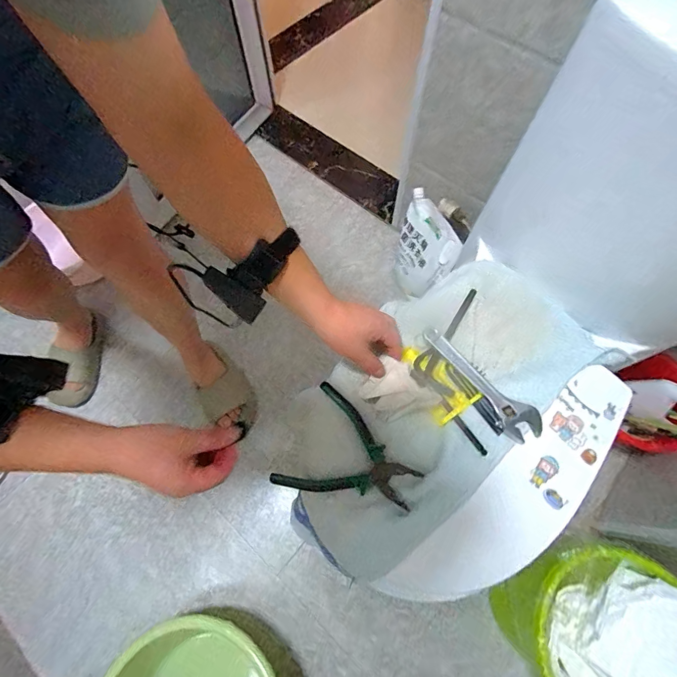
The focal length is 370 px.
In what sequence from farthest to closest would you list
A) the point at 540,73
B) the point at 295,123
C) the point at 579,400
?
the point at 295,123 > the point at 540,73 > the point at 579,400

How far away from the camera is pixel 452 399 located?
487 millimetres

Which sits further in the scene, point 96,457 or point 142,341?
point 142,341

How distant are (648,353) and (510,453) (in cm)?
29.5

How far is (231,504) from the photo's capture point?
0.83 meters

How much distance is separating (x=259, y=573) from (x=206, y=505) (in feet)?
0.62

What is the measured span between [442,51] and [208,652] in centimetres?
131.1

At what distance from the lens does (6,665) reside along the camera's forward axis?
0.65 m

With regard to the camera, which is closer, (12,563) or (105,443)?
(105,443)

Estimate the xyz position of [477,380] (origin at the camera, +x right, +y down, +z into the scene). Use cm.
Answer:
(18.7, 5.7, 49.1)

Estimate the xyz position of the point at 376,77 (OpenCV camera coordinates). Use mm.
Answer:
(202, -1387, 1938)

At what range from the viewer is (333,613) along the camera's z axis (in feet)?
2.41

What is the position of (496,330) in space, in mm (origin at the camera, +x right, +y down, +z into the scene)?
(230, -11, 529)

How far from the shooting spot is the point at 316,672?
0.69 meters

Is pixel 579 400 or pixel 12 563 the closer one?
pixel 579 400

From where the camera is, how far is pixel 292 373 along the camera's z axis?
3.103ft

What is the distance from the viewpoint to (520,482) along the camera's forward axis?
46.2 cm

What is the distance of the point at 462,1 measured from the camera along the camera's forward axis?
23.87 inches

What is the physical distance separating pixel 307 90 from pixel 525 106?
1.78 metres

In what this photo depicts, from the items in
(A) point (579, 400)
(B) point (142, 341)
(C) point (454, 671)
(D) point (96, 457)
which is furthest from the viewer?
(B) point (142, 341)

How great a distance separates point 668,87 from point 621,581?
636mm

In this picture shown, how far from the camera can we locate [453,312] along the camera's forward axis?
0.56m
